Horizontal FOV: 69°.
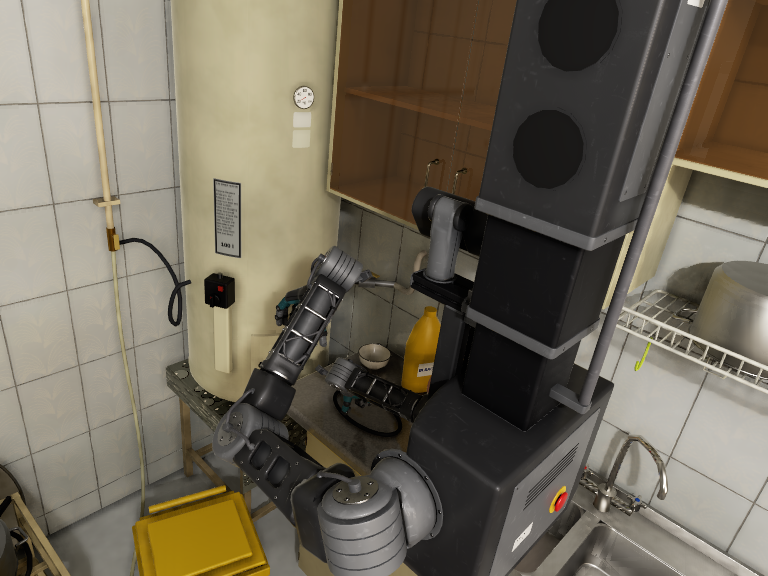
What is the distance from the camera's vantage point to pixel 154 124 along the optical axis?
73.22 inches

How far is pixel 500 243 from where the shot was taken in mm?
680

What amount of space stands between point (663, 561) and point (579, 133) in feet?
4.246

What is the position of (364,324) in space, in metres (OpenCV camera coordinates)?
(-0.075, 0.141, 2.174)

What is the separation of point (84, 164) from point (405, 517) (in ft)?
5.159

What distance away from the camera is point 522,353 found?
0.711 meters

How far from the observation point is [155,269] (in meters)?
2.071

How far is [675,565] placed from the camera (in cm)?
140.3

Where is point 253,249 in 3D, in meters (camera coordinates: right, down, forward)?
(-0.400, -0.118, 1.723)

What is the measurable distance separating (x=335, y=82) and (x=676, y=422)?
1260mm

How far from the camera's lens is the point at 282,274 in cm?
178.6

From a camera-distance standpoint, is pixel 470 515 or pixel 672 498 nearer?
pixel 470 515

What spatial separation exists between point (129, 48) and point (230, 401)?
123.4cm

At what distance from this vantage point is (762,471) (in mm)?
1308

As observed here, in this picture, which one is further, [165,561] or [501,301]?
[165,561]

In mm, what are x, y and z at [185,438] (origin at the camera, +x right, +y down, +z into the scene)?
(-852, 646, 2412)

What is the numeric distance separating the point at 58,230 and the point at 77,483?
1.040 metres

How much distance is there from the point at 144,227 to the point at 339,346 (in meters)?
0.871

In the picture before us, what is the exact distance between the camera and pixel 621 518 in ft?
4.987

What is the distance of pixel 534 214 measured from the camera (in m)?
0.626

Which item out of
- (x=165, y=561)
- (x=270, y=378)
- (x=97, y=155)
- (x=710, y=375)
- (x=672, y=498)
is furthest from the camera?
(x=97, y=155)

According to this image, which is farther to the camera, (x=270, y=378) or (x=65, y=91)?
(x=65, y=91)

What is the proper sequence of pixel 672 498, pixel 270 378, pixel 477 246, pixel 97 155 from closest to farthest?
1. pixel 477 246
2. pixel 270 378
3. pixel 672 498
4. pixel 97 155
